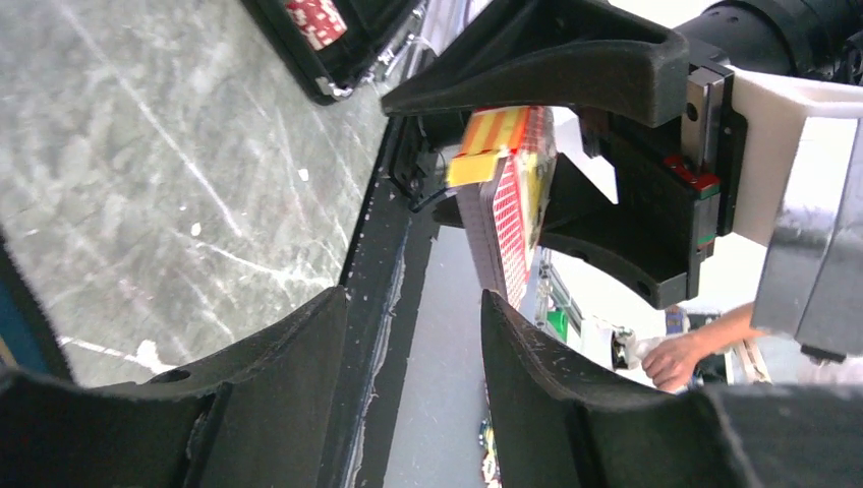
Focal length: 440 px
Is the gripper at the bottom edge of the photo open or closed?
The gripper at the bottom edge is open, with a gap between its two fingers.
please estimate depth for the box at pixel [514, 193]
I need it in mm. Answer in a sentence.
The camera is separated from the box at pixel [514, 193] by 144mm.
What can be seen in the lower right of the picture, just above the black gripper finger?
It is a person's hand and forearm.
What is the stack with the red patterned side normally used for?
It looks like a deck of playing cards, which is normally used for playing card games.
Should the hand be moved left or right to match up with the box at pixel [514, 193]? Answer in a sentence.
To center on the box at pixel [514, 193], the arm must translate right.
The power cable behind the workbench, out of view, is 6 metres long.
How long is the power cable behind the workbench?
The power cable behind the workbench is 6 metres long.
